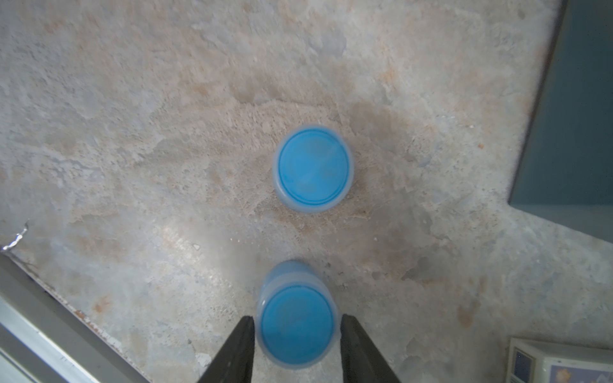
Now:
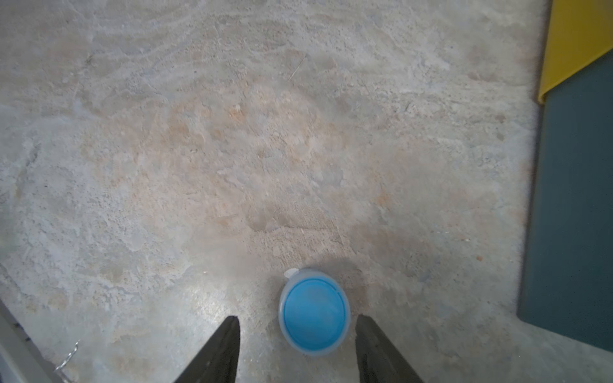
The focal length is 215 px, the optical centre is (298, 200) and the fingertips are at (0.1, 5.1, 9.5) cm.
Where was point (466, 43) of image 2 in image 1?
out of view
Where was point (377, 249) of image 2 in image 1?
[379, 131]
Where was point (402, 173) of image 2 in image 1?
[413, 47]
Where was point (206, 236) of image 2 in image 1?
[180, 105]
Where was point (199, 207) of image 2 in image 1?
[169, 69]
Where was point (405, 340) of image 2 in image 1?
[400, 224]
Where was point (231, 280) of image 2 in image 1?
[213, 158]
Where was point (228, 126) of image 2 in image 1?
out of view
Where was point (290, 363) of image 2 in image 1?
[281, 244]
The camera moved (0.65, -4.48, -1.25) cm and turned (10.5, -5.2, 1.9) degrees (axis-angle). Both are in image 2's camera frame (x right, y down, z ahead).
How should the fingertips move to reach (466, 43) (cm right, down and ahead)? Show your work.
In image 1: out of view, so can't triangulate
Depth by eye ~ 16.4 cm
Right of the camera ~ 12.9 cm
Down from the camera ~ -11.2 cm
From the fingertips = (right, down, depth) - fingertips = (12.9, -11.2, 16.4) - (0.1, 5.1, 9.5) = (12.8, -16.3, 6.9) cm
Between the fingers? no
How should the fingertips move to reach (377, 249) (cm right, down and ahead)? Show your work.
In image 1: (379, 131)
Lens distortion: small, but non-square pixels can throw off triangulation
Depth by eye ~ 13.6 cm
Right of the camera ~ 5.1 cm
Down from the camera ~ 2.9 cm
From the fingertips = (right, down, depth) - fingertips = (5.1, 2.9, 13.6) - (0.1, 5.1, 9.5) = (5.0, -2.2, 4.1) cm
Between the fingers? no
